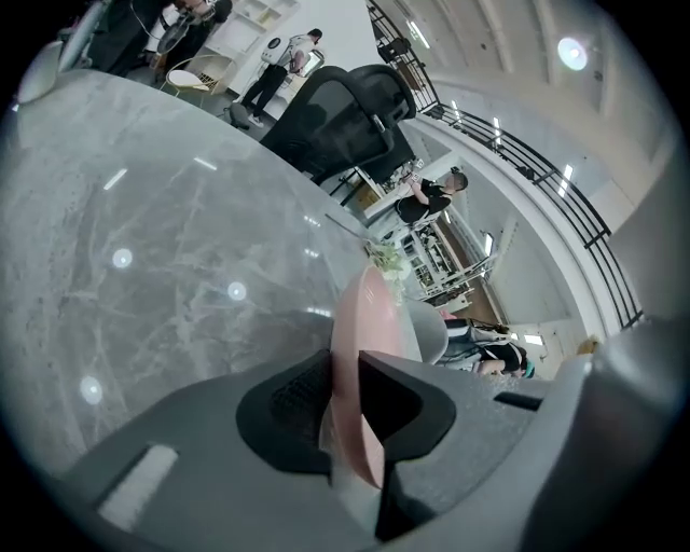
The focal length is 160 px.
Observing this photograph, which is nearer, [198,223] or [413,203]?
[198,223]

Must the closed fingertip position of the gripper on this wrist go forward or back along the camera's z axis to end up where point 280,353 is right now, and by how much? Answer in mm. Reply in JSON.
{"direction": "forward", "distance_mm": 48}

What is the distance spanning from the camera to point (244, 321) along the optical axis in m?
0.144

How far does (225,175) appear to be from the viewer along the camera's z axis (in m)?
0.198

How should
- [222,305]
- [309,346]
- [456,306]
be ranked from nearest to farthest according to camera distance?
[222,305]
[309,346]
[456,306]

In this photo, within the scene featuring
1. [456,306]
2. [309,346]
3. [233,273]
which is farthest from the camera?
[456,306]

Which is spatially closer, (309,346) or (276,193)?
(309,346)

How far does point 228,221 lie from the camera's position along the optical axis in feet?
0.577

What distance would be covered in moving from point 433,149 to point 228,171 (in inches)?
192.62

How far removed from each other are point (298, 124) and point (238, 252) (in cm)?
55.1

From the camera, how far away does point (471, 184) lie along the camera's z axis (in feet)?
9.366

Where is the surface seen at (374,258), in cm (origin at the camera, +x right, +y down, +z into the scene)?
(9.1, -4.0, 46.8)

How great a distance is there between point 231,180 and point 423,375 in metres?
0.317

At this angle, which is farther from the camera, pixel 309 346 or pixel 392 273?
pixel 392 273

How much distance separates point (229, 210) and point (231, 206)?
10 mm

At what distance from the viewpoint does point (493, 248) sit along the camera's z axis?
10.558 feet

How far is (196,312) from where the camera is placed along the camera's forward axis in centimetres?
11.3

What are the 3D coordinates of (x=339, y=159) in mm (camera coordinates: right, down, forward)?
(-19, -515, 653)

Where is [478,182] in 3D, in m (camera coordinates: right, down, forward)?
(2.708, -1.795, 2.461)

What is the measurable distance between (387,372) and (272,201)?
0.294 metres

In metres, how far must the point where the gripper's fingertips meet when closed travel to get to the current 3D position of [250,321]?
0.110

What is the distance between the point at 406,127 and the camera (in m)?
3.600

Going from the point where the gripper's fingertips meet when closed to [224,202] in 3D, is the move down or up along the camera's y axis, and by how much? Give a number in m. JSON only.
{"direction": "up", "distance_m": 0.148}

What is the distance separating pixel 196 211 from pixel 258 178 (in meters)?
0.149

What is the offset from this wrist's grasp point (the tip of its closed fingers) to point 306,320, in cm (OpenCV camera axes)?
(-5.6, 1.1, 9.6)

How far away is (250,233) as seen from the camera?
197mm

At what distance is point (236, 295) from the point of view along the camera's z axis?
150mm
